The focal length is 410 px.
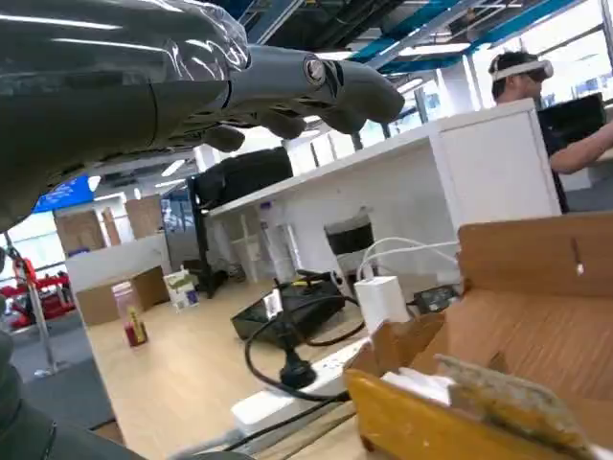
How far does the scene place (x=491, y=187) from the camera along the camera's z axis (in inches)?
20.35

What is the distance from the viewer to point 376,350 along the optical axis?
0.331 metres

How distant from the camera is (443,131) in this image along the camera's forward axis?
0.480 metres

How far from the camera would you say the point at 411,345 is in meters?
0.345

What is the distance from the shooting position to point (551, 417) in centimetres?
16.5

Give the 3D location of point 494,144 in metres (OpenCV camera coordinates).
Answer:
(0.236, -0.108, 0.523)

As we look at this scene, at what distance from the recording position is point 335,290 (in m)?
0.666

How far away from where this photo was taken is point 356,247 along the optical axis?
74.6 cm

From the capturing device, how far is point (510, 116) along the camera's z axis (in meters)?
0.542

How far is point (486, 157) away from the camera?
51.4cm

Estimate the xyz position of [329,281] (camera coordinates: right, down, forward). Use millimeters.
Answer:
(38, 85, 688)
